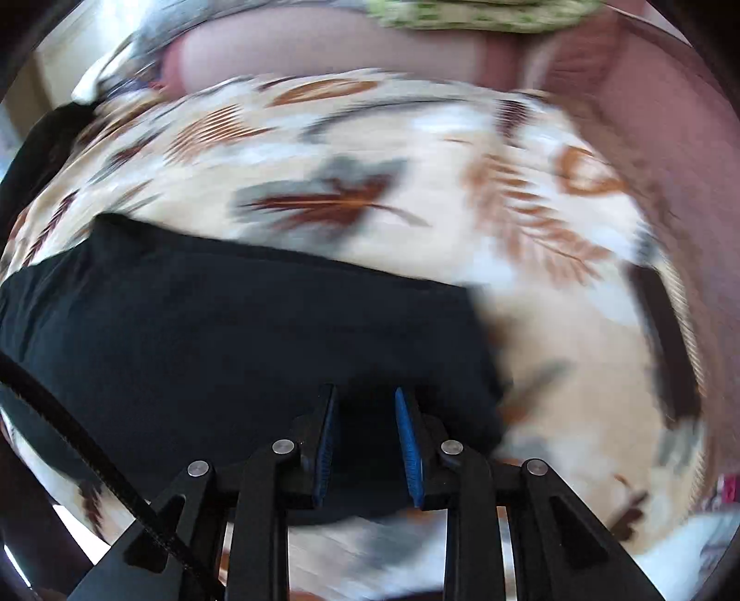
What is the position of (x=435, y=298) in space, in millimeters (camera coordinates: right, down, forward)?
(38, -11, 152)

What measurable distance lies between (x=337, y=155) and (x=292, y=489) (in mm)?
256

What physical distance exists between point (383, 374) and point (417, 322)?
0.032m

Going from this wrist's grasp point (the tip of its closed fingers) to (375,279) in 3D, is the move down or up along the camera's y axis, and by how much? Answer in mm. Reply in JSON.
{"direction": "up", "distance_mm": 58}

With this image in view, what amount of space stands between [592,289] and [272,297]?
0.238 meters

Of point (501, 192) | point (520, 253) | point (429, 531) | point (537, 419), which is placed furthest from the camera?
point (501, 192)

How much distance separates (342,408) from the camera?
12.9 cm

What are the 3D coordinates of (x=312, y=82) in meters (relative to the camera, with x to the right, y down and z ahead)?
(-0.086, -0.381, 0.334)

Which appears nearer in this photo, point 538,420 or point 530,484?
point 530,484

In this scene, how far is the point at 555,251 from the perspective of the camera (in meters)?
0.189

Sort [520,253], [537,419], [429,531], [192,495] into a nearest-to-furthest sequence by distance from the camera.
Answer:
[192,495], [429,531], [537,419], [520,253]

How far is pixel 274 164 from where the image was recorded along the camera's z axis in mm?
226

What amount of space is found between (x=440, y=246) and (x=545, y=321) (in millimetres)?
87

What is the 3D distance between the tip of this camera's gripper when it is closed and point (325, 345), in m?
0.034

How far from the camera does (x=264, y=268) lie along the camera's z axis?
0.165 m

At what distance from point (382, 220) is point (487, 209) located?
0.084 meters

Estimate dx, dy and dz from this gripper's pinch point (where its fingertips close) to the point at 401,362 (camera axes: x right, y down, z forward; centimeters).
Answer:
(1.6, -1.5, 0.8)

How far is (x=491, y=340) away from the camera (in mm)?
153

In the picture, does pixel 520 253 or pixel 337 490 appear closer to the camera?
pixel 337 490

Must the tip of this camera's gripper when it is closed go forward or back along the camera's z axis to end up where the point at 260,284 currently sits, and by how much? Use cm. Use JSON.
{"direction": "forward", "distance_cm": 3.0}

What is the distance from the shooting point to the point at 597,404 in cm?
13.5

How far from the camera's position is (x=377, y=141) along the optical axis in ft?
0.782

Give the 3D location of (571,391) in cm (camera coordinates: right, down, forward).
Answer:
(12.8, 4.6, 13.9)

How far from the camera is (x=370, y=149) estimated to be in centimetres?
23.3

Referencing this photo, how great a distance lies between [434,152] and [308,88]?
262 millimetres

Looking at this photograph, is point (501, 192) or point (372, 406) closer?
point (372, 406)

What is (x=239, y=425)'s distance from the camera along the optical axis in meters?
0.126
